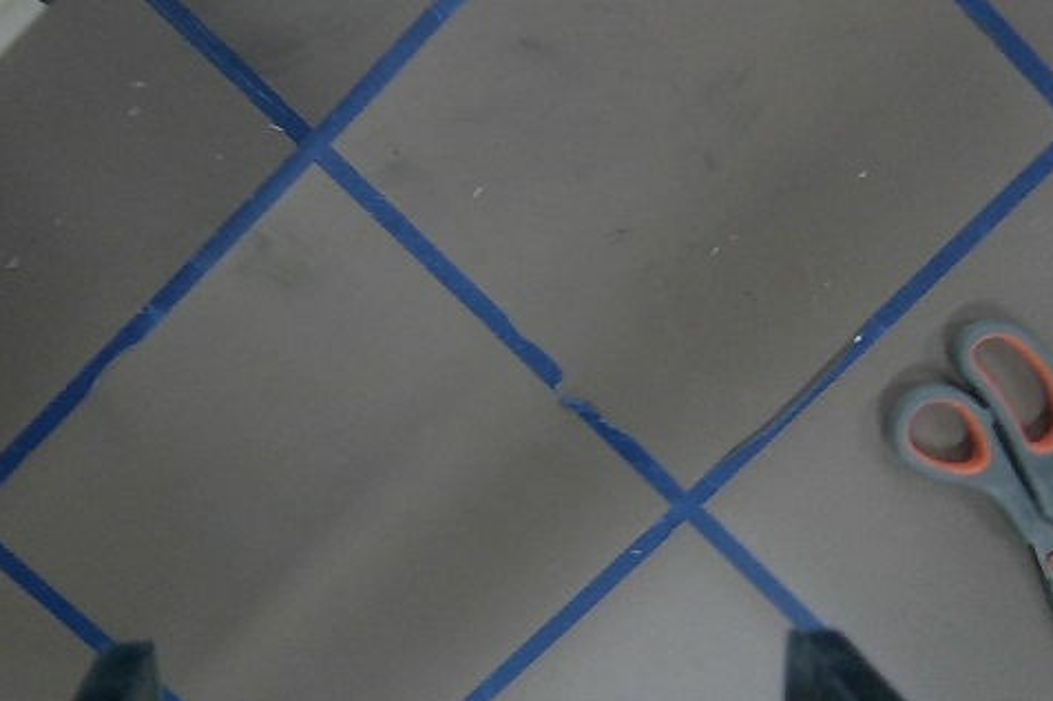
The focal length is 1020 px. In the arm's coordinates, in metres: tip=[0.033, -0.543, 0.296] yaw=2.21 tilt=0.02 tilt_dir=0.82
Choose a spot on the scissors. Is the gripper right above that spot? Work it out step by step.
Scissors: at (1007, 458)
Going straight down, the gripper lands at: (416, 338)
Offset right in the picture ≈ 0.269 m
Offset up in the picture ≈ -0.059 m
Picture right, in the arm's axes = (cos(yaw), sin(yaw)) = (cos(2.21), sin(2.21)) = (-0.597, 0.803)
Picture up, in the arm's axes = (-sin(yaw), cos(yaw)) = (-0.803, -0.597)
Move = offset right × picture right + offset up × picture up = 0.269 × (-0.597, 0.803) + (-0.059) × (-0.803, -0.597) = (-0.113, 0.251) m
New position = tip + move = (0.033, -0.543) + (-0.113, 0.251) = (-0.080, -0.292) m
Distance to move = √((-0.113)² + 0.251²) = 0.275 m
Lined up (within 0.02 m)? 0.275 ≥ 0.02, so no
